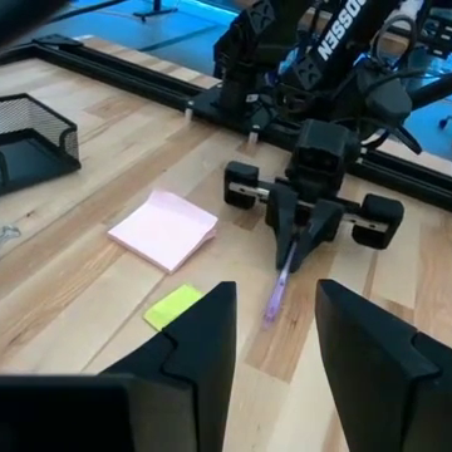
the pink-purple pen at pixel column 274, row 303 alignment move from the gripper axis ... right by 1.6 cm, then down by 12.4 cm
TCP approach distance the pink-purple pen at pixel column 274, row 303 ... 21.3 cm
